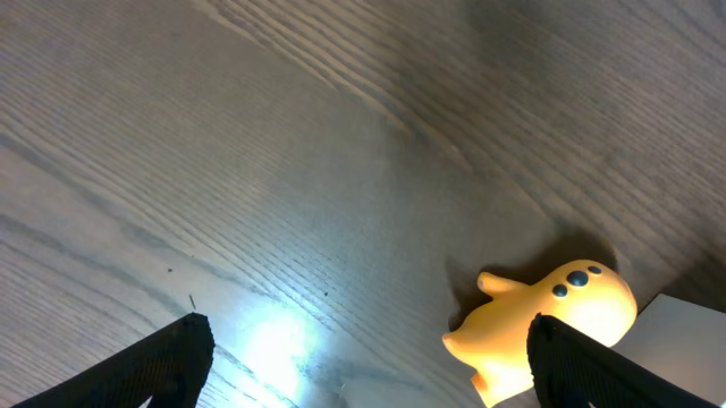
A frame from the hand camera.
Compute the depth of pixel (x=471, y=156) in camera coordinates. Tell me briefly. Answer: Around 0.319 metres.
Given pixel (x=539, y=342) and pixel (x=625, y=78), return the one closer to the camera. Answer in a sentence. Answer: Pixel (x=539, y=342) is in front.
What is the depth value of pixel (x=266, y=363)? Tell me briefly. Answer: Depth: 0.320 metres.
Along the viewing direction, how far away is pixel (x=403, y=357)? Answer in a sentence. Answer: I'd say 0.319 metres.
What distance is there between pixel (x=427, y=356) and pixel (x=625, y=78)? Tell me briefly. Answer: ~0.298 metres
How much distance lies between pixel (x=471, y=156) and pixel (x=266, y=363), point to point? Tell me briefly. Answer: About 0.253 metres, straight-line.
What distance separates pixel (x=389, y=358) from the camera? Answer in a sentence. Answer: The camera is 0.319 metres from pixel (x=389, y=358).
